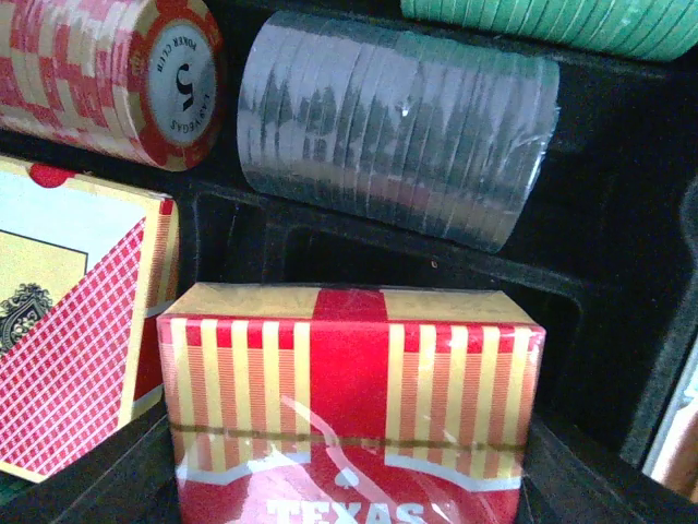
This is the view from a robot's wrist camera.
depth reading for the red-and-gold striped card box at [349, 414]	7 cm.
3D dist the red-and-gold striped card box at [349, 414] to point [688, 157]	8 cm.
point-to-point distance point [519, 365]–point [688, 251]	4 cm.
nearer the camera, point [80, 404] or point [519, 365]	Point [519, 365].
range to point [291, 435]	7 cm.
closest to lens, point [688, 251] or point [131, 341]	Point [688, 251].
